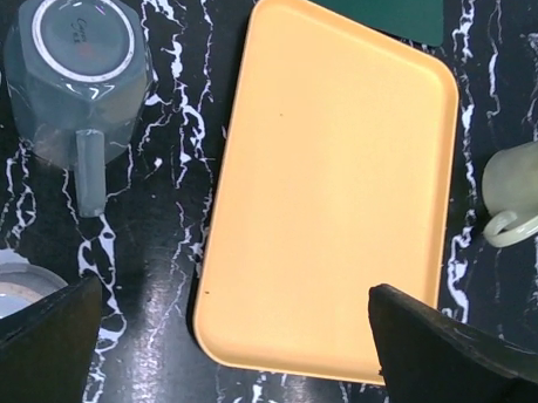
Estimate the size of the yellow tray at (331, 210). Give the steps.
Physical size: about 30.9 cm
Edge pixels: (303, 374), (366, 28)
Size in the image = sqrt((366 - 303)^2 + (374 - 28)^2) = 352 px
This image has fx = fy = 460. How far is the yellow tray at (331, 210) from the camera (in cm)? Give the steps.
Distance from the camera = focal length * physical size / size in the image = 460 * 30.9 / 352 = 40.4 cm
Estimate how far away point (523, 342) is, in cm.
46.7
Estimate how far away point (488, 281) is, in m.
0.455
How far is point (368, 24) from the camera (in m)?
0.422
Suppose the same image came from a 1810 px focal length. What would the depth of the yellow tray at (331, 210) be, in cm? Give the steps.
Distance from the camera = focal length * physical size / size in the image = 1810 * 30.9 / 352 = 158.9 cm
